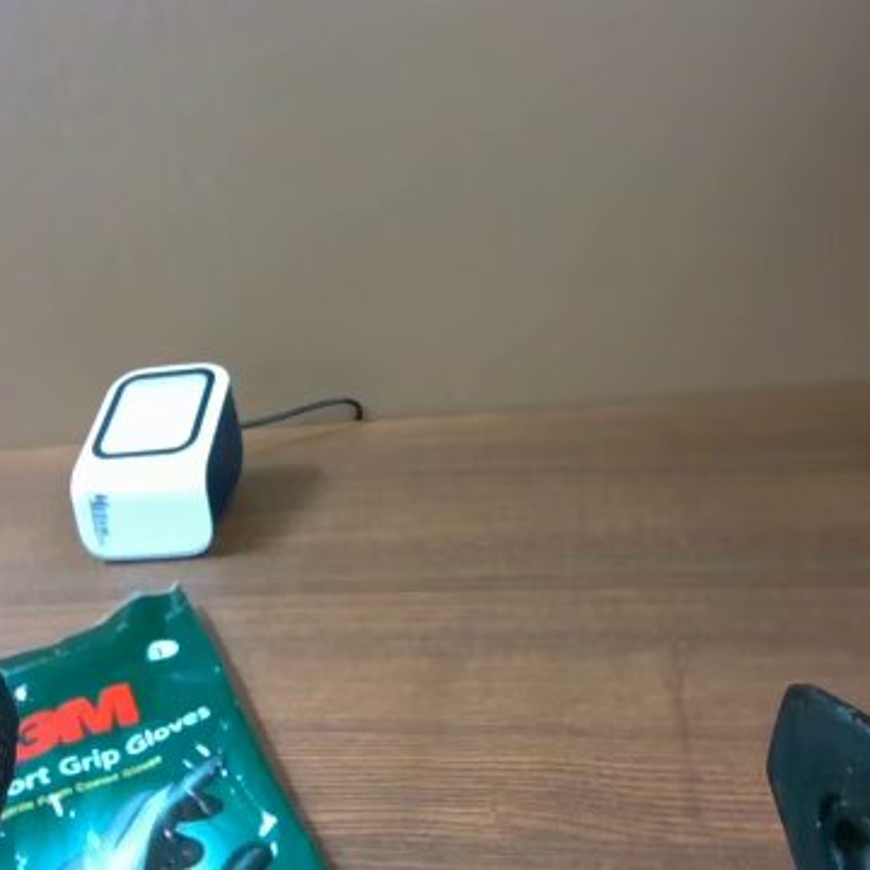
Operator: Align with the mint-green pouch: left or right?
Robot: left
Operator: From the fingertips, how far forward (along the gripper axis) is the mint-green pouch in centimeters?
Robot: 14.7 centimeters
